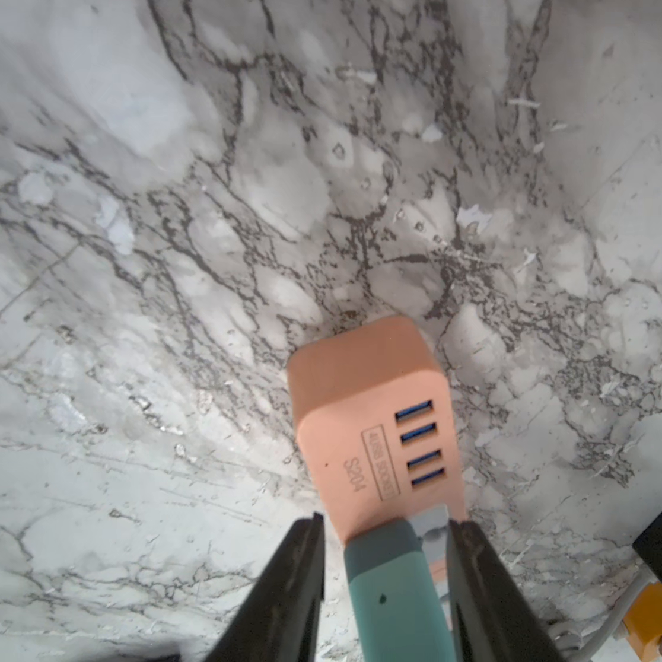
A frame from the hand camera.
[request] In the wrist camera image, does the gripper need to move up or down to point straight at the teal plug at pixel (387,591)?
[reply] down
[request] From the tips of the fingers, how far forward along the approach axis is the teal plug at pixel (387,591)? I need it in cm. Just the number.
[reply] 1.4
